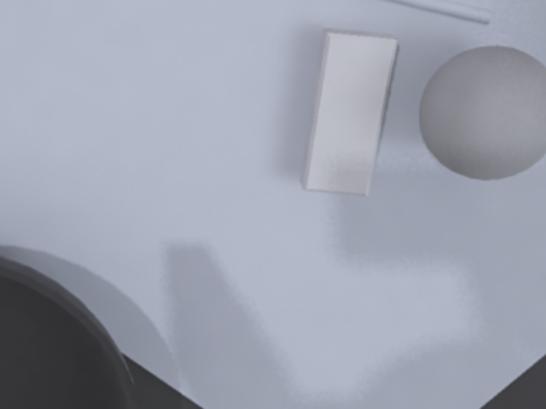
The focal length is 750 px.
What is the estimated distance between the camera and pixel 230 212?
0.261 metres

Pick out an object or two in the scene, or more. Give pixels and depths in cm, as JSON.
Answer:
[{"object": "ball", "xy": [490, 113], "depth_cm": 21.3}]

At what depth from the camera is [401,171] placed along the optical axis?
259 millimetres

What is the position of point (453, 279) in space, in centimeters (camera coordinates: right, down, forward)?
(6.4, 2.7, 27.7)

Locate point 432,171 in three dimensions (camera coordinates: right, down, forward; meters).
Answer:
(0.053, -0.011, 0.260)

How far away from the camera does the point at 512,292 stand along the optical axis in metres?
0.280

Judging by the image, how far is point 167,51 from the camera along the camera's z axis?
23.8 cm

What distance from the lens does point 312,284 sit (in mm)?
274

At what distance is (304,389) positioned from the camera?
11.51 inches

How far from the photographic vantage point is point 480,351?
0.290 metres

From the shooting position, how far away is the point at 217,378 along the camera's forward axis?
28.8 centimetres
